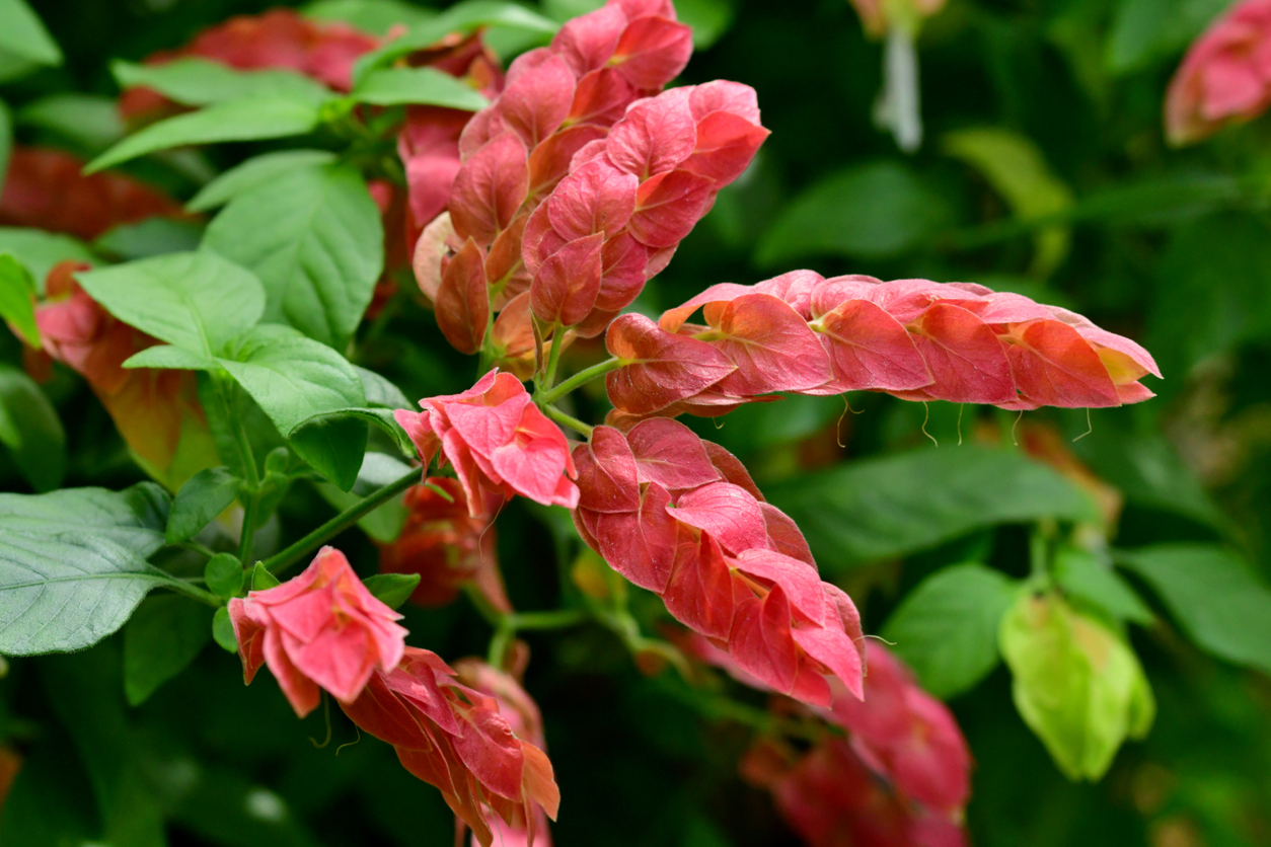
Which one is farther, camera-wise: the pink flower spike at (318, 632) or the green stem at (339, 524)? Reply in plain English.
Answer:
The green stem lies farther out.
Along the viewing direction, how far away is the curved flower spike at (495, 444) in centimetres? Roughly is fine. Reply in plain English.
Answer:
17 cm.
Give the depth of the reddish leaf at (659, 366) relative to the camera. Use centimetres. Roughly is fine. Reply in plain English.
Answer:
About 19 cm.
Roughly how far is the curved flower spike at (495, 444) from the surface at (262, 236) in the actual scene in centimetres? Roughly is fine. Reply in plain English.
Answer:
Straight line: 11 cm.
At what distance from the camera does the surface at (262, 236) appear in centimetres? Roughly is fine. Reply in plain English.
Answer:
That's 26 cm.
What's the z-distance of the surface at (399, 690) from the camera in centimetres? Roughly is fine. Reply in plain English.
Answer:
About 18 cm from the camera.
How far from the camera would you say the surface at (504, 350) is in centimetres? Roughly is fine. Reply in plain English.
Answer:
21 cm or so.
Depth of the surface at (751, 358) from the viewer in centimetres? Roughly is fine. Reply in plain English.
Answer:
About 19 cm from the camera.
